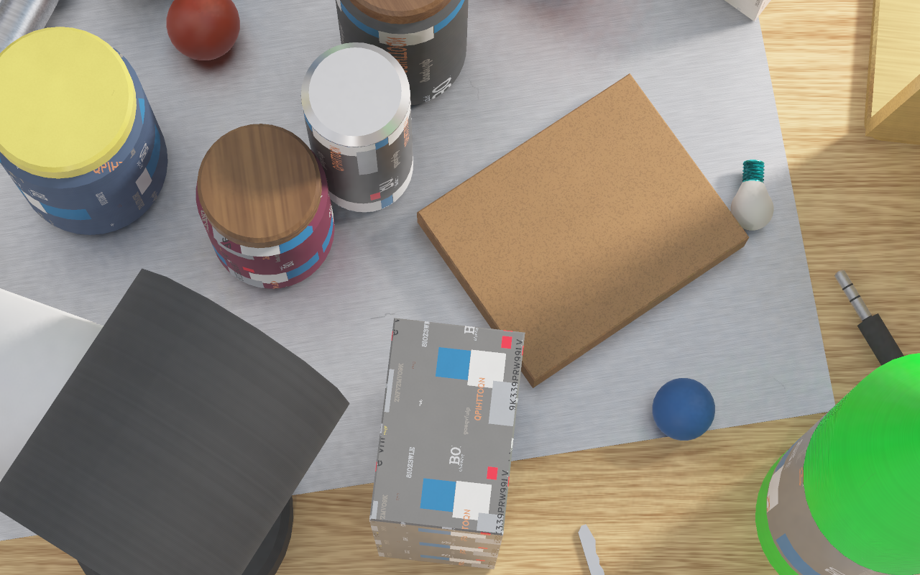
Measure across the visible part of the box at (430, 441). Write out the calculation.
Actual span ~ 6.1 cm
Edge pixels: (379, 436), (512, 451)
Span in pixels = sqrt((512 - 379)**2 + (451 - 436)**2) = 134 px
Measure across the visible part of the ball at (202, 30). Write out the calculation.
Actual span ~ 3.8 cm
Edge pixels: (167, 30), (238, 30)
Span in pixels = 238 - 167 = 71 px
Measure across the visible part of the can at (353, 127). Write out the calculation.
Actual span ~ 5.2 cm
Edge pixels: (307, 130), (411, 124)
Span in pixels = sqrt((411 - 307)**2 + (130 - 124)**2) = 104 px
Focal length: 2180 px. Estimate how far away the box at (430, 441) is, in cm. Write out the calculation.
Distance from the camera = focal length * actual span / span in pixels = 2180 * 6.1 / 134 = 99.2 cm
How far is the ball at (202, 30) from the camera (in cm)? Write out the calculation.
Distance from the camera = focal length * actual span / span in pixels = 2180 * 3.8 / 71 = 116.7 cm
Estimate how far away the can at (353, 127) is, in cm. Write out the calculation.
Distance from the camera = focal length * actual span / span in pixels = 2180 * 5.2 / 104 = 109.0 cm
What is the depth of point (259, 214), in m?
1.079
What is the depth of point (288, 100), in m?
1.196
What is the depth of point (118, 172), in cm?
109.1
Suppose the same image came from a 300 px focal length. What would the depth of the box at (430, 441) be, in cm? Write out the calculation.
Distance from the camera = focal length * actual span / span in pixels = 300 * 6.1 / 134 = 13.7 cm
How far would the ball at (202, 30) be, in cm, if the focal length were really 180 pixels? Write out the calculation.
Distance from the camera = focal length * actual span / span in pixels = 180 * 3.8 / 71 = 9.6 cm
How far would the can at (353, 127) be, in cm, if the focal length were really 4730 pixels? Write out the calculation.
Distance from the camera = focal length * actual span / span in pixels = 4730 * 5.2 / 104 = 236.5 cm
